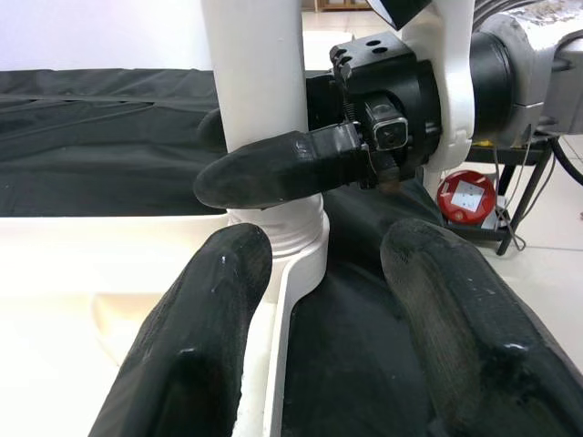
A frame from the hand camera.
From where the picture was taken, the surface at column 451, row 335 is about 6 cm away.
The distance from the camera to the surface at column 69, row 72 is 49 cm.
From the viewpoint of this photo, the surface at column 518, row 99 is 14 cm away.
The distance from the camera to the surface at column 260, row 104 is 13 cm.
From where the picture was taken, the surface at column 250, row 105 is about 13 cm away.
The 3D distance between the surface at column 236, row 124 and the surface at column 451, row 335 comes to 11 cm.
